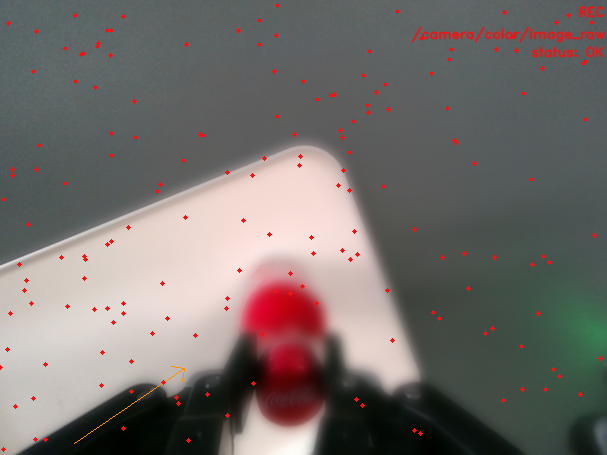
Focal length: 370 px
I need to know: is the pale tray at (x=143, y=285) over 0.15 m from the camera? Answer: yes
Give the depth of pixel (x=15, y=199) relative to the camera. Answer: approximately 0.288 m
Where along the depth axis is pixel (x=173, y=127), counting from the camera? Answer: approximately 0.289 m
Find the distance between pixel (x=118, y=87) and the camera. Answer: approximately 0.279 m
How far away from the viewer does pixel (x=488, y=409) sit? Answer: approximately 0.369 m
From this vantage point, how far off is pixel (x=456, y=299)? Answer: approximately 0.341 m
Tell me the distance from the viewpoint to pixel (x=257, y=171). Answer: approximately 0.301 m
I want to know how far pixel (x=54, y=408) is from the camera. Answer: approximately 0.325 m
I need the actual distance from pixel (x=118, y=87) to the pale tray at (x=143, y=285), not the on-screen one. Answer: approximately 0.160 m
